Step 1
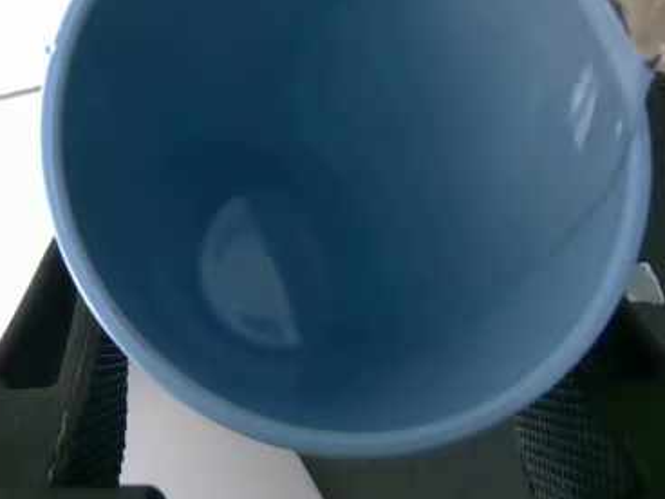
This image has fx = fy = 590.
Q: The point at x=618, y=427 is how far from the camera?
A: ~76 mm
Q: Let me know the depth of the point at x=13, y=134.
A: ~424 mm
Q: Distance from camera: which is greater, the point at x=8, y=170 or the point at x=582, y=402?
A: The point at x=8, y=170
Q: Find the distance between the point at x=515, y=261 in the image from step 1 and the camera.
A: ~91 mm
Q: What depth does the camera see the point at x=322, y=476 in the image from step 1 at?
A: ~618 mm
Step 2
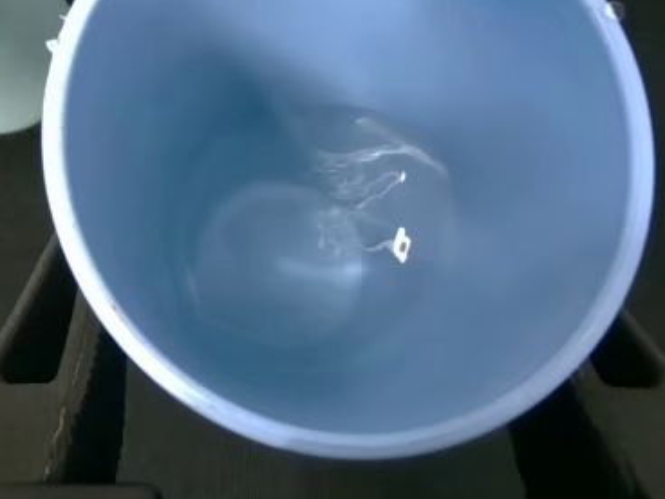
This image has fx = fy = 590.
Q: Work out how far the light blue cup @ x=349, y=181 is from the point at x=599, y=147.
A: ~60 mm
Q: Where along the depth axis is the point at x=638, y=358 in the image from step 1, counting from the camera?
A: ~85 mm
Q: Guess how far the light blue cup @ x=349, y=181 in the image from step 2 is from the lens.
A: ~133 mm
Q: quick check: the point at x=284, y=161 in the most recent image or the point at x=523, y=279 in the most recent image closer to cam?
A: The point at x=523, y=279 in the most recent image
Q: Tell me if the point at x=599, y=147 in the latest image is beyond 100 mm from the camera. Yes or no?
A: No
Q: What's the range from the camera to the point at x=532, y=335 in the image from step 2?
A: ~81 mm
